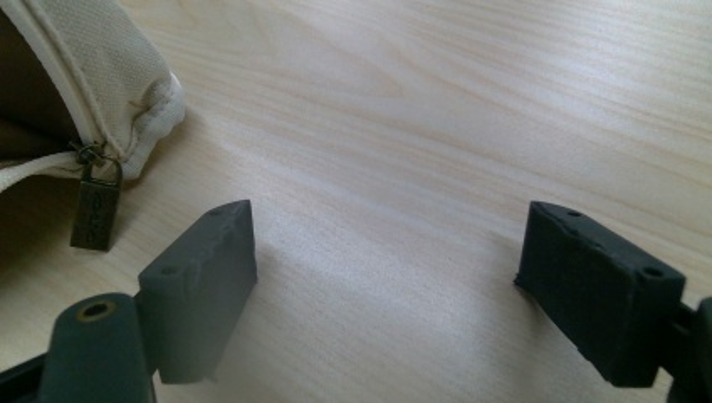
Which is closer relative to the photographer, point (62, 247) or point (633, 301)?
point (633, 301)

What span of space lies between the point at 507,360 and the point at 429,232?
0.133 ft

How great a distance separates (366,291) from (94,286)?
3.13 inches

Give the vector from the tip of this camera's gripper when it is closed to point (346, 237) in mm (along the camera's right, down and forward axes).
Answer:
(-11, 3, 0)

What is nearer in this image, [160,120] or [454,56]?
[160,120]

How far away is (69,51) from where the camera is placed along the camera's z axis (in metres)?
0.086

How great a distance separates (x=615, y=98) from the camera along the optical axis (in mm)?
136

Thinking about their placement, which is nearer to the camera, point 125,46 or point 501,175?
point 125,46

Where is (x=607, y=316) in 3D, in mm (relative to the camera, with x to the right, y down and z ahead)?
(47, 21, 67)

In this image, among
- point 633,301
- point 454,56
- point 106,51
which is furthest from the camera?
point 454,56

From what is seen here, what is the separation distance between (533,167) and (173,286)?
0.114m

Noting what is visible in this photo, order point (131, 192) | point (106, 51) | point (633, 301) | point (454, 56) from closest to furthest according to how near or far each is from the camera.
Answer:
point (633, 301)
point (106, 51)
point (131, 192)
point (454, 56)

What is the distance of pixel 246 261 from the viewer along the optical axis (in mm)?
86

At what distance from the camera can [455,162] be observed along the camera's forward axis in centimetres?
12.4

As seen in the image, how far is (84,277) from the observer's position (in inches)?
4.20

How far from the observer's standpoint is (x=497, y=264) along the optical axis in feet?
0.355

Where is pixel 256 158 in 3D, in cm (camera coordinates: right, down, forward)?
(-3.4, -1.5, 12.6)

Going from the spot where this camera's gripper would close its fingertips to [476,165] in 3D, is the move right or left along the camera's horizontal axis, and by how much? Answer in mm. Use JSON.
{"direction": "right", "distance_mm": 32}

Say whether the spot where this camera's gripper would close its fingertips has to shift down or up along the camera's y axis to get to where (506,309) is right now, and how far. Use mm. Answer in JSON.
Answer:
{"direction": "down", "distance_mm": 22}

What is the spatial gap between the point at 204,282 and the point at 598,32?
0.178 metres

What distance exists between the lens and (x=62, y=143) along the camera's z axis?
0.354 feet

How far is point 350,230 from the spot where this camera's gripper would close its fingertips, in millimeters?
10

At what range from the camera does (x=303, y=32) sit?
155mm

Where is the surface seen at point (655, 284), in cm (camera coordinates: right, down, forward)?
(5.0, 1.4, 6.0)

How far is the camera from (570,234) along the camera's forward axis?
0.076 m

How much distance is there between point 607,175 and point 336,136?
93 millimetres

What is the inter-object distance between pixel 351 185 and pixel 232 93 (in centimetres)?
6.1
